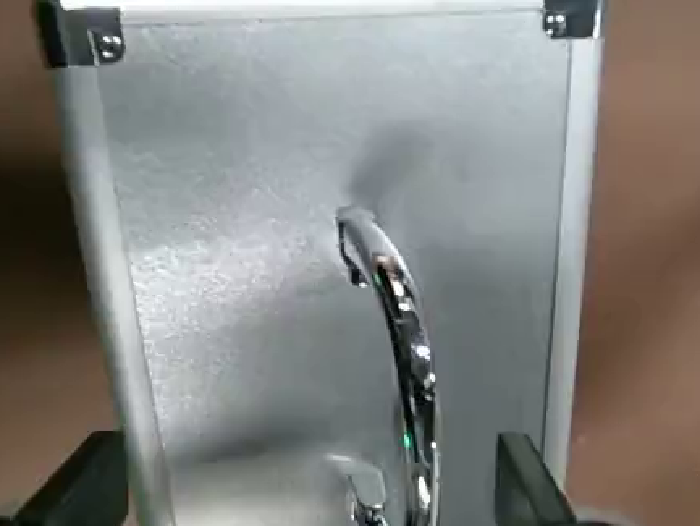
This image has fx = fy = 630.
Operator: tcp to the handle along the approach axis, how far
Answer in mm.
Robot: 14 millimetres
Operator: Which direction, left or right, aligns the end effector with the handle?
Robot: Right
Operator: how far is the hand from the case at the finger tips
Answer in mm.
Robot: 75 millimetres
